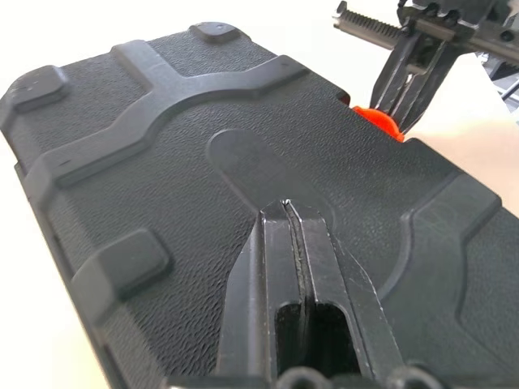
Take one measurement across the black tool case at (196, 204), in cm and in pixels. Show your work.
True span ~ 18.0 cm
Edge pixels: (33, 209), (499, 197)
Span in the image = sqrt((499 - 33)**2 + (209 - 197)**2) = 466 px
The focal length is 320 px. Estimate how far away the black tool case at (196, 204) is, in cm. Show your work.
Depth = focal length * true span / span in the image = 320 * 18.0 / 466 = 12.4 cm
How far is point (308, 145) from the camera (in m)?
0.13
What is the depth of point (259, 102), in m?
0.15
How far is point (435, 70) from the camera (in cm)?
15.8
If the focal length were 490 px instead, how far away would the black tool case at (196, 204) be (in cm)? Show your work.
Depth = focal length * true span / span in the image = 490 * 18.0 / 466 = 18.9 cm
